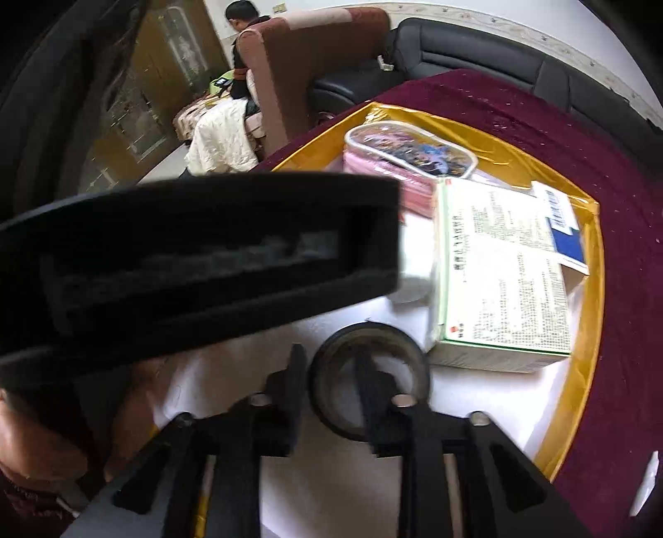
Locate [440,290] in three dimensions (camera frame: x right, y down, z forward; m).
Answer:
(0.044, 0.002, 0.093)

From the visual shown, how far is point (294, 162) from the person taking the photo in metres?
0.165

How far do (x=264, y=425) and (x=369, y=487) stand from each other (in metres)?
0.067

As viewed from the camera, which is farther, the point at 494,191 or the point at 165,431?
the point at 494,191

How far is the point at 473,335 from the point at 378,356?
5.1 centimetres

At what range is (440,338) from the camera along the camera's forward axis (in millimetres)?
84

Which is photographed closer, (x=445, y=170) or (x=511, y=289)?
(x=511, y=289)

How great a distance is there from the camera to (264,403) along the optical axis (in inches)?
3.15

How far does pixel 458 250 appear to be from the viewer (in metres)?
0.098

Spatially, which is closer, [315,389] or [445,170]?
[315,389]

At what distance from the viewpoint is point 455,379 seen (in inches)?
4.37

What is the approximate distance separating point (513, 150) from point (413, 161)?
3.61 inches

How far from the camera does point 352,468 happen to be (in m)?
0.099

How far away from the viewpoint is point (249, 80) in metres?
0.915

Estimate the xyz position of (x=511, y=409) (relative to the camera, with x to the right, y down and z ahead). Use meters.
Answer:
(0.096, 0.065, 0.095)

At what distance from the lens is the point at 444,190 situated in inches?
4.53

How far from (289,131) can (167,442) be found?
4.402 ft
